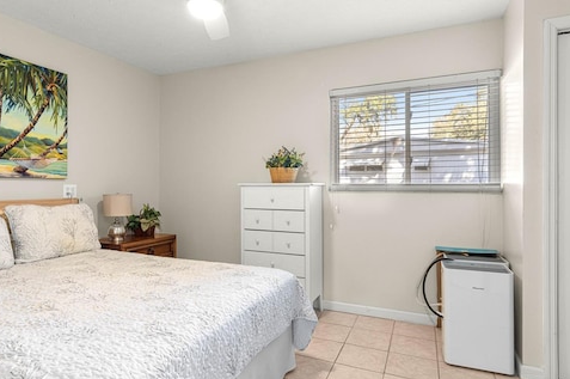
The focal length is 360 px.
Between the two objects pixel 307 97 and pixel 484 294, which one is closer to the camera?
pixel 484 294

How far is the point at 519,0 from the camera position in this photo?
2.36 metres

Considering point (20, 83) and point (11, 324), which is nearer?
point (11, 324)

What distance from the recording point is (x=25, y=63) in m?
2.76

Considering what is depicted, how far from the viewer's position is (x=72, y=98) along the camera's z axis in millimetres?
3174

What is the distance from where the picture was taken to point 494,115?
293cm

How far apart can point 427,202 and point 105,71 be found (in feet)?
10.9

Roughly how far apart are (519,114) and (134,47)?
323cm

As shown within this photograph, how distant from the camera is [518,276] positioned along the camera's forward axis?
96.1 inches

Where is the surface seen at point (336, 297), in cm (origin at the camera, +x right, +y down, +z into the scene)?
(48, 102, 348)

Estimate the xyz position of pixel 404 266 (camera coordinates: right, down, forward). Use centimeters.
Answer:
(104, 67, 322)

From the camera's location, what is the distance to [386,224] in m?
3.27

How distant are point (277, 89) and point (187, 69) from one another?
1.19 metres

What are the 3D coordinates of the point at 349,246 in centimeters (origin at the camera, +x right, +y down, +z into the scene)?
(60, 53, 341)

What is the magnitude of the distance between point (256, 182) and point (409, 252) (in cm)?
164

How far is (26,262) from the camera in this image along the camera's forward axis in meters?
2.33

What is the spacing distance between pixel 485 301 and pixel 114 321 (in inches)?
87.6

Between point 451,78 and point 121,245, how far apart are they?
314 centimetres

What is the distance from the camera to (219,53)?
356cm

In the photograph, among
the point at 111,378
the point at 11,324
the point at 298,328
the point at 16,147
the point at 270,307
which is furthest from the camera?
the point at 16,147

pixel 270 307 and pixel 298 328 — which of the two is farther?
pixel 298 328

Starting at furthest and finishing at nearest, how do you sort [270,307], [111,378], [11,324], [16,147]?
[16,147]
[270,307]
[11,324]
[111,378]

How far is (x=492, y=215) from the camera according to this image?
2.95 metres
